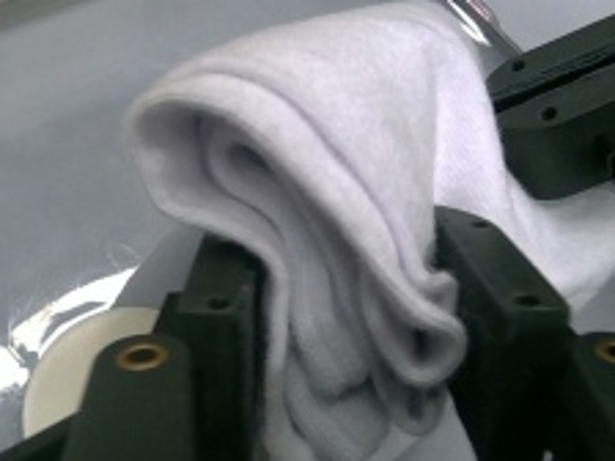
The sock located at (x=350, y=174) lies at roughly 3.0 in from the camera.
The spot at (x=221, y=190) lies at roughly 3.1 in from the camera.
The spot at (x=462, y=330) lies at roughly 3.0 in from the camera.
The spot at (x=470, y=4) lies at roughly 7.5 in from the camera.
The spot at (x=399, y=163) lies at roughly 3.2 in from the camera.
